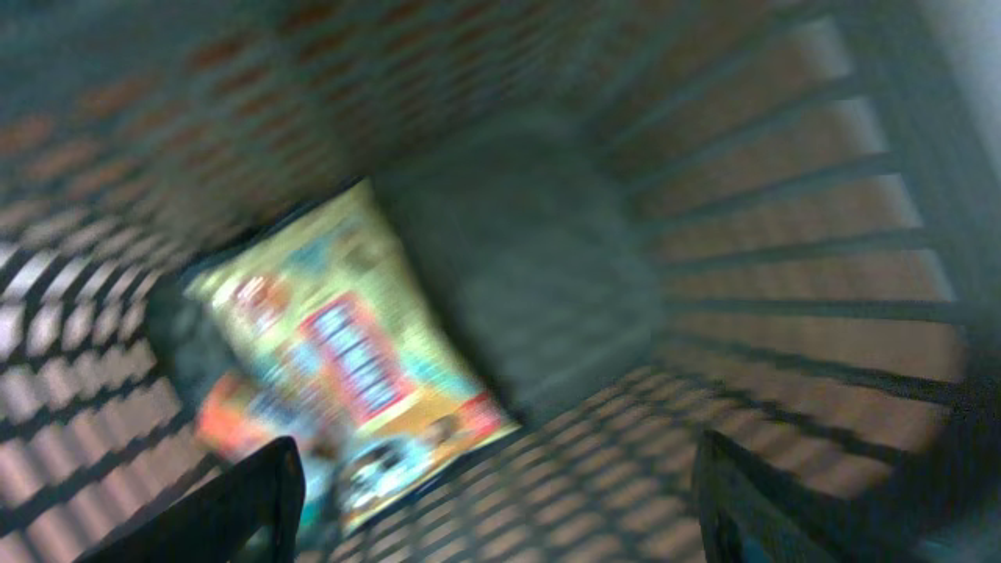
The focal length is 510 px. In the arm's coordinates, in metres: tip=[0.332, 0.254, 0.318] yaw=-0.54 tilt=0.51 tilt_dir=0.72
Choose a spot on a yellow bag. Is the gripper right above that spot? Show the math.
Yellow bag: pixel (315, 299)
Spot straight below the gripper: (434, 338)
Error right in the image ~ -0.083 m
Error up in the image ~ 0.027 m
Image right, in the arm's axes = (cos(yaw), sin(yaw)) = (cos(-0.54), sin(-0.54)) = (0.858, -0.514)
Image up, in the arm's axes = (-sin(yaw), cos(yaw)) = (0.514, 0.858)
Move = error right * image right + error up * image up = -0.083 * (0.858, -0.514) + 0.027 * (0.514, 0.858) = (-0.057, 0.066) m
New position = tip + move = (0.332, 0.254) + (-0.057, 0.066) = (0.275, 0.320) m
Distance to move = sqrt((-0.057)**2 + 0.066**2) = 0.087 m
Lined up (within 0.02 m)? 0.087 >= 0.02, so no
